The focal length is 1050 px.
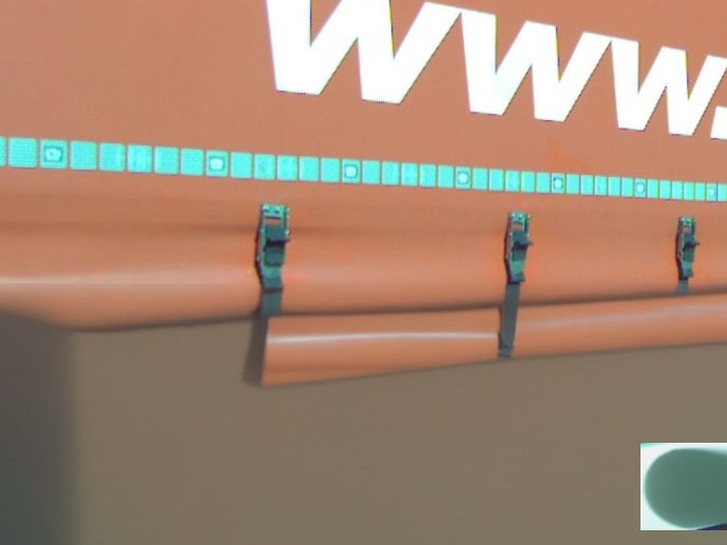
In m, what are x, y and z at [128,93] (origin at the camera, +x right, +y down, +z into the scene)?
(-0.52, -0.39, 2.44)

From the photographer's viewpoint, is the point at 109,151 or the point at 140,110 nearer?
the point at 109,151

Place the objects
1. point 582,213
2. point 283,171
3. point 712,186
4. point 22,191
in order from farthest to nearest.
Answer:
point 582,213 → point 712,186 → point 22,191 → point 283,171

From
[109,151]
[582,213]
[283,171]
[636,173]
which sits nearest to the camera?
[109,151]

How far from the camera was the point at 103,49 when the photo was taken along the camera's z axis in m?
2.58

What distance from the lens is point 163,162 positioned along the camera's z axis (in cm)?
218

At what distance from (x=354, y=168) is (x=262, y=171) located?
0.21 meters

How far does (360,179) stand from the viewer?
8.19 feet

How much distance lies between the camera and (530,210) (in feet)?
10.6

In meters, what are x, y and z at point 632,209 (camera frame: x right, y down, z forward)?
(0.92, -0.21, 3.48)

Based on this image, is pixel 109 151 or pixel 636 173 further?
pixel 636 173

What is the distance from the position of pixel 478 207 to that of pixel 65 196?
118 centimetres

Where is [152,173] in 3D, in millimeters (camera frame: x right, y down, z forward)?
(-434, -204, 2297)

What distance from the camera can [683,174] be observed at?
2.97m

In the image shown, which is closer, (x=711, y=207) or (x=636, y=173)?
(x=636, y=173)

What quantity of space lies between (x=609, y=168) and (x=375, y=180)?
67 centimetres

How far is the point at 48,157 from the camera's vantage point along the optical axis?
2.06m

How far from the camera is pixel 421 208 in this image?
120 inches

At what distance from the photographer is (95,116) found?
2.49m

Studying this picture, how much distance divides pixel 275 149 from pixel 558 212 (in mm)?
1257

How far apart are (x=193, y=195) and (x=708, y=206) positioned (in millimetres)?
1793

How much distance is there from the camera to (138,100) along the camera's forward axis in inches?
96.0

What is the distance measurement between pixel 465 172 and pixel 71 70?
1.13 meters
